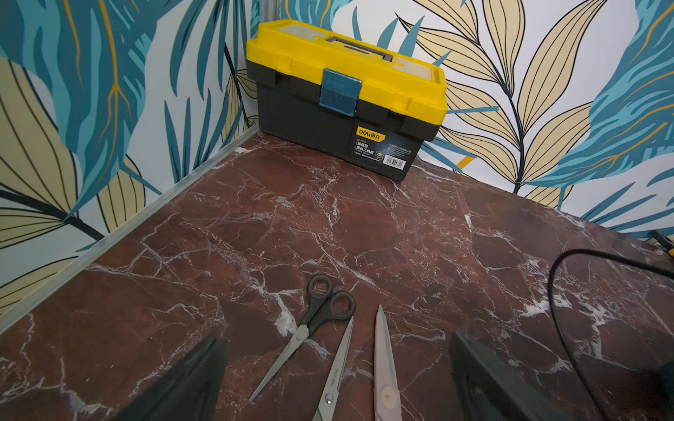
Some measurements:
<question>how much to move the arm left or right and up or down so it lines up with the storage box at (349, 98)</question>
<answer>0.9 inches to the right, then 2.5 inches up</answer>
<question>Where does the scissors at (321, 312) sit laterally compared with the fingertips?</question>
<answer>0.7 inches to the left</answer>
<question>Approach-axis distance from fingertips to the scissors at (321, 312), please.</question>
<answer>5.0 inches</answer>
<question>Estimate how far from the lens the storage box at (349, 98) is.</question>
<answer>15.8 inches</answer>
